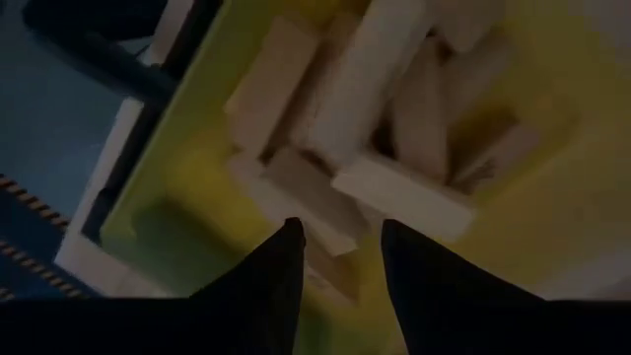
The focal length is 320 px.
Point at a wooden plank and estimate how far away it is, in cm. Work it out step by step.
Location: (419, 122)
Opposite edges: (415, 56), (422, 173)
Apparent size = √((422 - 415)² + (173 - 56)²) = 117 px
Real size ≈ 5.9 cm
Distance from the camera = focal length · real size / apparent size = 320 · 5.9 / 117 = 16.1 cm
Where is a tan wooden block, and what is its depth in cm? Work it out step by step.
Location: (503, 156)
Opposite edges: (486, 149), (505, 172)
Apparent size = √((505 - 486)² + (172 - 149)²) = 30 px
Real size ≈ 1.6 cm
Distance from the camera = focal length · real size / apparent size = 320 · 1.6 / 30 = 17.1 cm
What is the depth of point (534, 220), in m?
0.20
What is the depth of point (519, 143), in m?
0.16
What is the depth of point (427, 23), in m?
0.14
